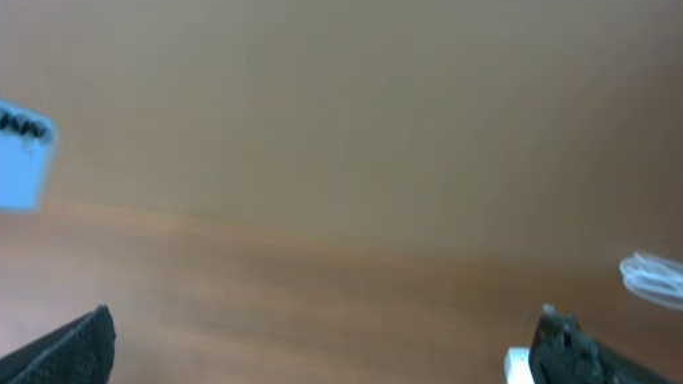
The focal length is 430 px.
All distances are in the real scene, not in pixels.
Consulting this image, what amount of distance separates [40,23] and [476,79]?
2.098 feet

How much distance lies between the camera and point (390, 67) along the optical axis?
570mm

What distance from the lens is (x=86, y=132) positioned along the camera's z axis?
2.257 feet

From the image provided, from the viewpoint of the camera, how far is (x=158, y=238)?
663 millimetres

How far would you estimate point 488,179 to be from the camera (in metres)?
0.62

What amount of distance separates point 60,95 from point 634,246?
89.4 centimetres

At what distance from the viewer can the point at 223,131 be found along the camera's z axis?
2.127 ft

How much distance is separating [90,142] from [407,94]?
0.52m

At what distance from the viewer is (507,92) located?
56.1 centimetres

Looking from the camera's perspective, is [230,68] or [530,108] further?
[230,68]

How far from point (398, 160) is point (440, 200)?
0.09 m

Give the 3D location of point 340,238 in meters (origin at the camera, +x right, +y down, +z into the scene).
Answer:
(-0.002, 0.073, 0.693)

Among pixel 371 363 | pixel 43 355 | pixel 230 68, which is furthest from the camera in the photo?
pixel 230 68

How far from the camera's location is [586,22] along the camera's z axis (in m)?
0.51

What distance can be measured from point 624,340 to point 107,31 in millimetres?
792

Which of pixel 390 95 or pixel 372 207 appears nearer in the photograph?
pixel 390 95

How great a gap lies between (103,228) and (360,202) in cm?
41.4

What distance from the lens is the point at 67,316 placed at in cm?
50.3

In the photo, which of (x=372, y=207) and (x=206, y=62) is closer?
(x=206, y=62)

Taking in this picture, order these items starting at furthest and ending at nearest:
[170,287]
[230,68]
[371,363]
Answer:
[230,68] > [170,287] > [371,363]

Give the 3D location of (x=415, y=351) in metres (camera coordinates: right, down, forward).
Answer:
(0.082, 0.176, 0.489)

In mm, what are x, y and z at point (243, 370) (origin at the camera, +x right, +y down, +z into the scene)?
(-102, 185, 451)

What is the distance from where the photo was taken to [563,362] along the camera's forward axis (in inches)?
3.36
